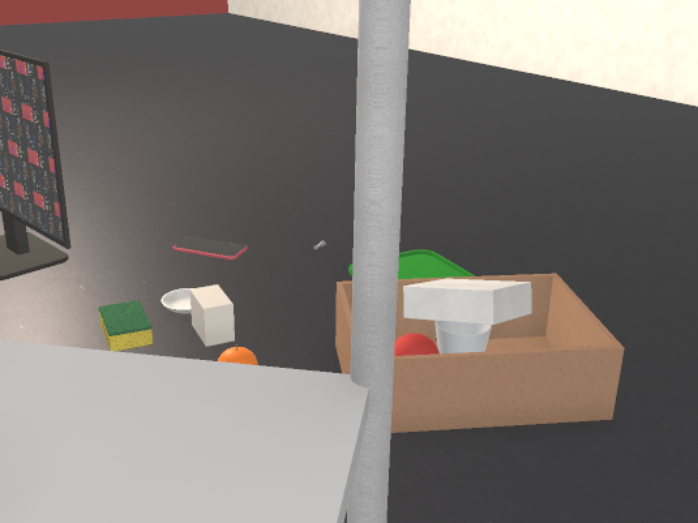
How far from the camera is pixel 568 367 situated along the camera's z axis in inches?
44.81

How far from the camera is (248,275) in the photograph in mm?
1631

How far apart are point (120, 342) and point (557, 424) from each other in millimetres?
712

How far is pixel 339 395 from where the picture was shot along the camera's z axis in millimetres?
289

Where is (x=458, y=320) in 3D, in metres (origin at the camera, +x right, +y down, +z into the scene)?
(0.161, 0.086, 1.173)

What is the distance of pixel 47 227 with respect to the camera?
1.51m

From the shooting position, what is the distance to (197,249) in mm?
1732

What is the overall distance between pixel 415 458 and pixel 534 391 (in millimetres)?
200

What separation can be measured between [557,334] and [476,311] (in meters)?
0.27

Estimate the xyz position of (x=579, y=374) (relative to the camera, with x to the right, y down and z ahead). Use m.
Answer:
(0.330, 0.162, 1.146)

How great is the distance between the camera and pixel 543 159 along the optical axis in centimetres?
247.2

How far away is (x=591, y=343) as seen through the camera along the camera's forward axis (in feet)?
4.02

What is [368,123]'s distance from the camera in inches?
10.08

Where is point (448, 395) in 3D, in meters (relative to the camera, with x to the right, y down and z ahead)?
(0.140, 0.189, 1.131)

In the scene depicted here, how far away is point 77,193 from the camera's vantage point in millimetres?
2090

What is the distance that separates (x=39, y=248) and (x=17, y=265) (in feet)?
0.30

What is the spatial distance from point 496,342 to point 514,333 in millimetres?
39
